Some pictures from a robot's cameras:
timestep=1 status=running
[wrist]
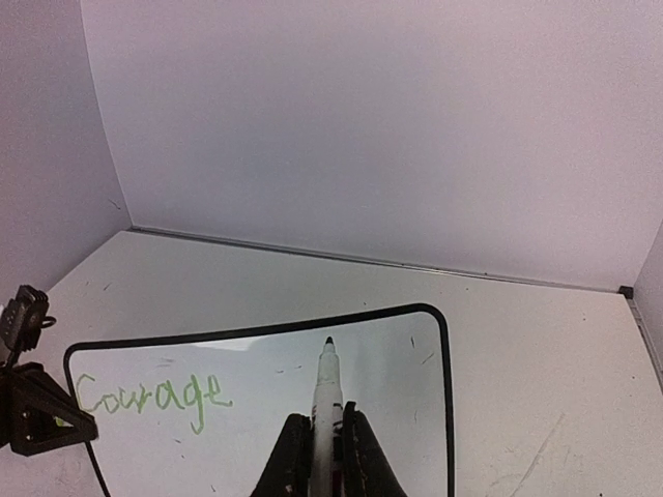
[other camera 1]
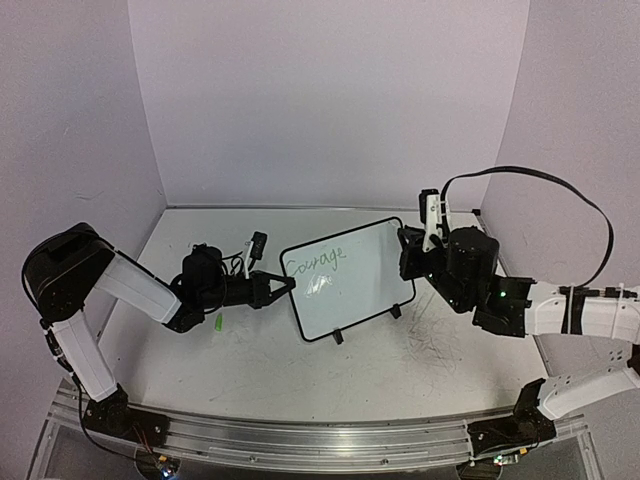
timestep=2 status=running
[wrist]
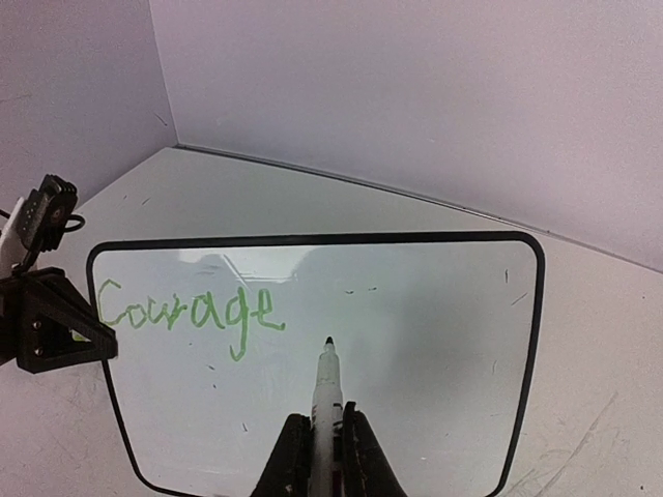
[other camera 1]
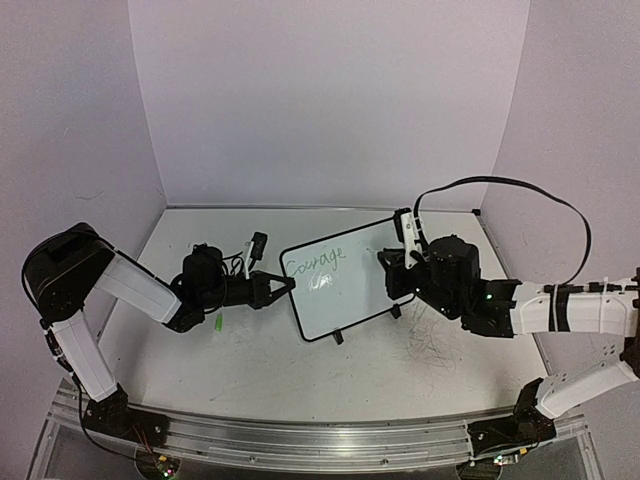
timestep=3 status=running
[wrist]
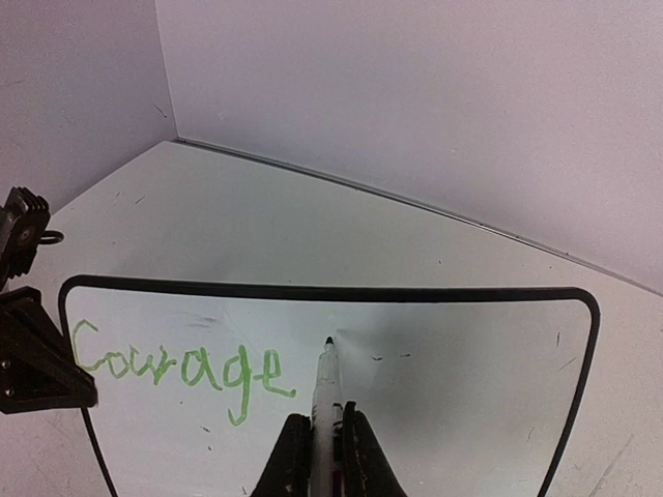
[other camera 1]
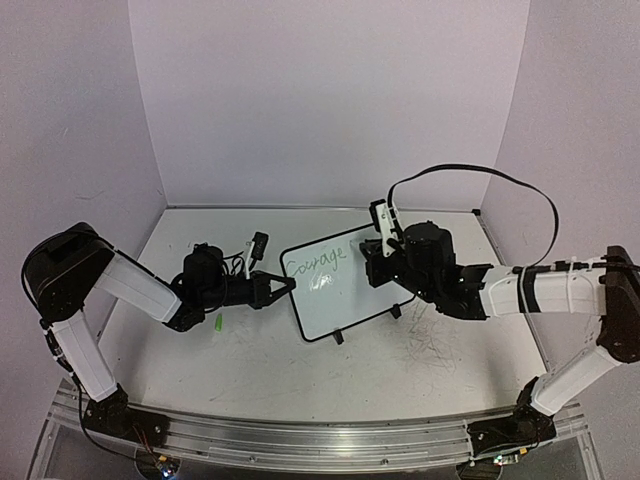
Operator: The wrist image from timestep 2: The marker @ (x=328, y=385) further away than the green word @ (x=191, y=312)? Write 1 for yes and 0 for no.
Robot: 0
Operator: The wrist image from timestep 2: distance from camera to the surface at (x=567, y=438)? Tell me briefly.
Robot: Roughly 10.2 in from the viewpoint.
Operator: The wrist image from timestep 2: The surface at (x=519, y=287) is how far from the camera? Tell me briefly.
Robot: Looks like 7.4 in.
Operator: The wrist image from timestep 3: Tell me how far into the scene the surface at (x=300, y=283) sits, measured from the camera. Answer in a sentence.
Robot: The surface at (x=300, y=283) sits about 16.6 in away.
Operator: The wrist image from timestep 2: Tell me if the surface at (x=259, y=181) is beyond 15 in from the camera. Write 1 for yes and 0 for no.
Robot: 1
